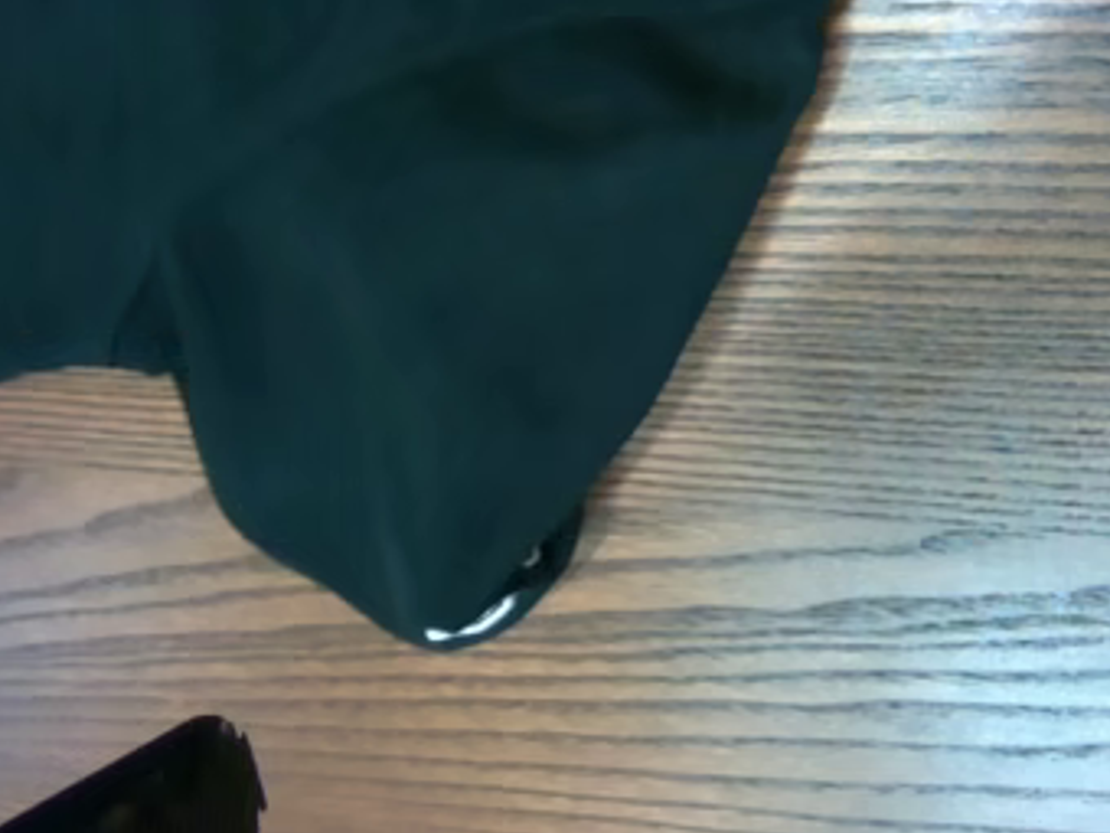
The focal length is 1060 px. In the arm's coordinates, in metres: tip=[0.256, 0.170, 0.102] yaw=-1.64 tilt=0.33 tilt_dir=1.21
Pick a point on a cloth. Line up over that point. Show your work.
Cloth: at (279, 102)
Where the gripper would land: (895, 390)
Error right in the image ≈ -0.128 m
Error up in the image ≈ 0.048 m
Image right, in the arm's axes = (cos(yaw), sin(yaw)) = (cos(-1.64), sin(-1.64)) = (-0.069, -0.998)
Image up, in the arm's axes = (-sin(yaw), cos(yaw)) = (0.998, -0.069)
Move = error right × image right + error up × image up = -0.128 × (-0.069, -0.998) + 0.048 × (0.998, -0.069) = (0.057, 0.124) m
Goal = tip + move = (0.256, 0.170) + (0.057, 0.124) = (0.313, 0.294) m
Length of the move = √(0.057² + 0.124²) = 0.136 m
Lined up before the move (within 0.02 m)? 0.136 ≥ 0.02, so no
